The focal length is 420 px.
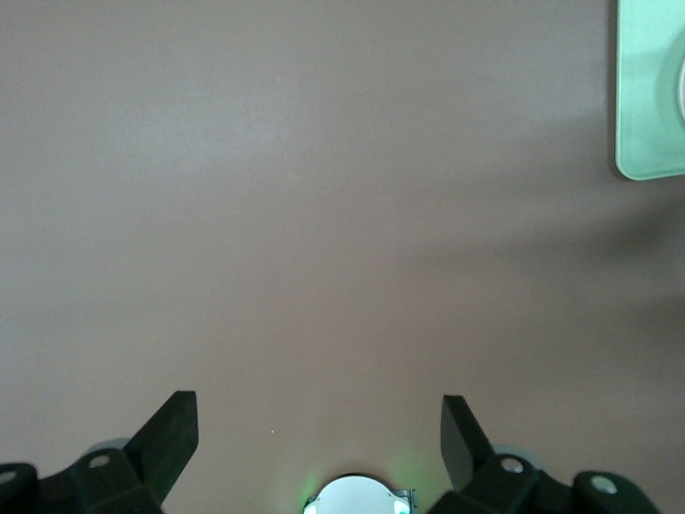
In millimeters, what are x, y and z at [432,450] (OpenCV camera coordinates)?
(148, 321, 702)

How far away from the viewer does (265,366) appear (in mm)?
675

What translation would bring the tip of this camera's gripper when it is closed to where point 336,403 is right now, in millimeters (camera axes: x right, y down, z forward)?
(-5, 172, 522)

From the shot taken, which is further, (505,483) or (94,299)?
(94,299)

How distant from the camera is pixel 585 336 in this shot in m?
0.640

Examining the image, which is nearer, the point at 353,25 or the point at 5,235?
the point at 353,25

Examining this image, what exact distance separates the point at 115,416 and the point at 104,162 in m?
0.428

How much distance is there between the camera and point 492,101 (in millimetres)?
562

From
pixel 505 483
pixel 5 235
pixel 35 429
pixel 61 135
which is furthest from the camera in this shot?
pixel 35 429

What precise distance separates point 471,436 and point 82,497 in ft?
0.326

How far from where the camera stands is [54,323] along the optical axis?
26.38 inches

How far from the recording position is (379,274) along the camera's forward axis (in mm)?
629

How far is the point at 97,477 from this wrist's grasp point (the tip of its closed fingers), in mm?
83

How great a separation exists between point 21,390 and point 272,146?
1.977ft

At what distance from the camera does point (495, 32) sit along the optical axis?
1.774ft

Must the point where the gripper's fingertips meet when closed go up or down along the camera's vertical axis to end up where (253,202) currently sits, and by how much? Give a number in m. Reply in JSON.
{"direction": "up", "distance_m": 0.148}

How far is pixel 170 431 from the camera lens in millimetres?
128

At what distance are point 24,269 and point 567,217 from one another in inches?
32.84

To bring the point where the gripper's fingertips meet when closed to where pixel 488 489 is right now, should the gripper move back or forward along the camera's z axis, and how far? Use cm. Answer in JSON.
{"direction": "back", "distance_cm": 6.9}

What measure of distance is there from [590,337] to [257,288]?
20.57 inches

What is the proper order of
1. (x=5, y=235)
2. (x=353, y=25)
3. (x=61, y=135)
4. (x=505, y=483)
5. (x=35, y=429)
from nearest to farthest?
(x=505, y=483) → (x=353, y=25) → (x=61, y=135) → (x=5, y=235) → (x=35, y=429)

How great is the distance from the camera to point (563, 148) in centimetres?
57.4

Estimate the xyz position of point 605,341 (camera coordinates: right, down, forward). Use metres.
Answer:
(0.404, 0.124, 0.641)

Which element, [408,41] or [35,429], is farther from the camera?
[35,429]

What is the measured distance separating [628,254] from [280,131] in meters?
0.538

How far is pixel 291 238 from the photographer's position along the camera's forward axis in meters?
0.620

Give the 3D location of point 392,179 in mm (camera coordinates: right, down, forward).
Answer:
(66, -117, 592)
